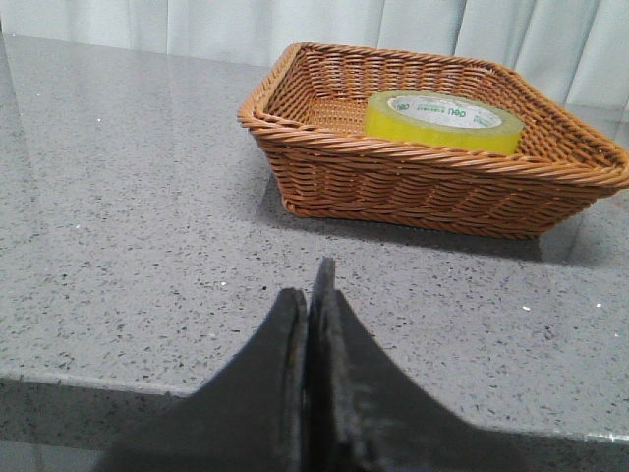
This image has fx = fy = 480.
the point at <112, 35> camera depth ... 74.1 centimetres.
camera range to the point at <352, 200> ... 30.4 centimetres.
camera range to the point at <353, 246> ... 29.4 centimetres.
